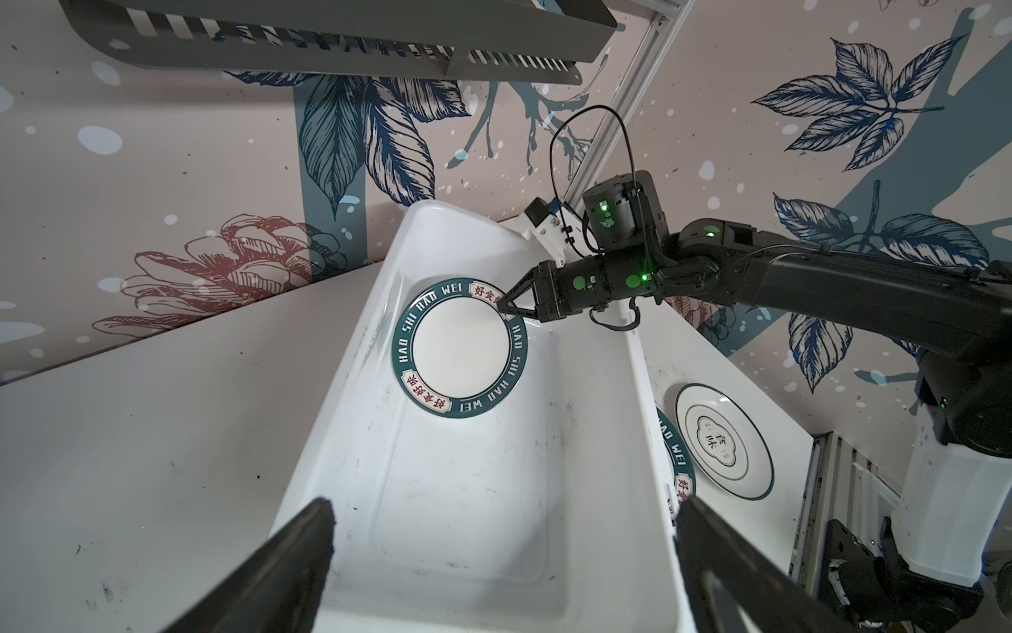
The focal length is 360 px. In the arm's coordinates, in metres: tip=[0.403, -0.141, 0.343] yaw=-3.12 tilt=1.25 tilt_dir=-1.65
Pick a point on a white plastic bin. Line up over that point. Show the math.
White plastic bin: pixel (504, 526)
Spot straight below the gripper: (388, 631)
Offset right in the picture ≈ 0.109 m
Offset up in the picture ≈ 0.087 m
Picture right, in the arm's axes = (cos(yaw), sin(yaw)) = (cos(-3.12), sin(-3.12)) = (-1.000, -0.022)
Picture up, in the arm's axes = (-sin(yaw), cos(yaw)) = (0.022, -1.000)
Move = offset right · picture right + offset up · picture up = 0.109 · (-1.000, -0.022) + 0.087 · (0.022, -1.000) = (-0.107, -0.089) m
Target = tip + move = (0.403, -0.141) + (-0.107, -0.089) = (0.296, -0.230) m
Length of the move = √((-0.107)² + (-0.089)²) = 0.139 m
Lined up to begin with (within 0.02 m)? 0.139 ≥ 0.02, so no
